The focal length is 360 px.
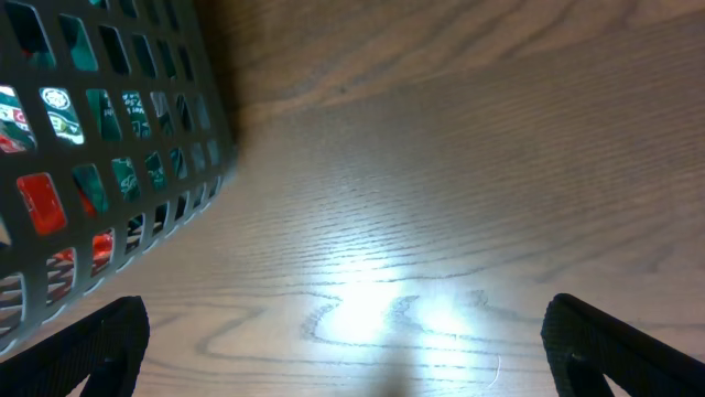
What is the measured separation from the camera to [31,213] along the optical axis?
139mm

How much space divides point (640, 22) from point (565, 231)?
0.15 meters

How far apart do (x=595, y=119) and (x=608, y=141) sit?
19 millimetres

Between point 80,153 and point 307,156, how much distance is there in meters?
0.17

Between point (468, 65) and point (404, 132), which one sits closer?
point (468, 65)

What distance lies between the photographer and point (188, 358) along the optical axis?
1.374 feet

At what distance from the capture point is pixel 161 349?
42.5 cm

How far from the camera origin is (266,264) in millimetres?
355

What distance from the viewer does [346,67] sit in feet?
0.94

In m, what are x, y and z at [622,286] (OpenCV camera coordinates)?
(0.215, 0.070, 0.278)

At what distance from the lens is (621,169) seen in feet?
0.84

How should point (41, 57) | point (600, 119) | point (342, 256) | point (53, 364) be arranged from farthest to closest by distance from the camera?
point (342, 256), point (600, 119), point (41, 57), point (53, 364)

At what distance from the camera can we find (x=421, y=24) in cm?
26.4

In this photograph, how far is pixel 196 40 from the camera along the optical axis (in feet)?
0.95

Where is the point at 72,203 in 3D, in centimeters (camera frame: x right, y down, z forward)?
(-12.2, 0.3, 15.6)

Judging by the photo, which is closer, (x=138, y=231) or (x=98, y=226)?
(x=98, y=226)

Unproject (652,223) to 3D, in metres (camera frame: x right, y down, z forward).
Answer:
(0.224, 0.020, 0.261)

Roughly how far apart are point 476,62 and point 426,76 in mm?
37

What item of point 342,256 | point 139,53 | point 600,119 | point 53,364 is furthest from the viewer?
point 342,256

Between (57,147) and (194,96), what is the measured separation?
12.8cm

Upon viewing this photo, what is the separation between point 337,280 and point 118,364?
0.855 feet

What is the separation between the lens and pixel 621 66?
24.0 cm

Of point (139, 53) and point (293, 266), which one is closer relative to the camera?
point (139, 53)
